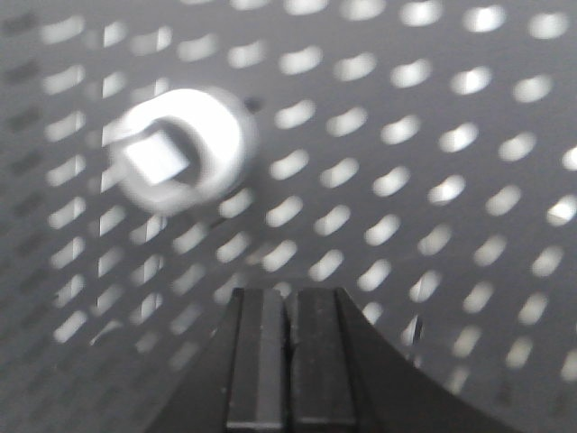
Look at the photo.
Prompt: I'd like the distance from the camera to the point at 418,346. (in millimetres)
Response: 168 millimetres

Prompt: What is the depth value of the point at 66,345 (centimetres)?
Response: 20.0 centimetres

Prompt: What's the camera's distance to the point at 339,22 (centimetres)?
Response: 13.2 centimetres

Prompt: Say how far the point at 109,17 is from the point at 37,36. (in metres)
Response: 0.027 metres

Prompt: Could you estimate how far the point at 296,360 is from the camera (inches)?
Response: 3.3 inches

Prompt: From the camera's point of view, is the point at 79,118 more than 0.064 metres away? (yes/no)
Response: Yes

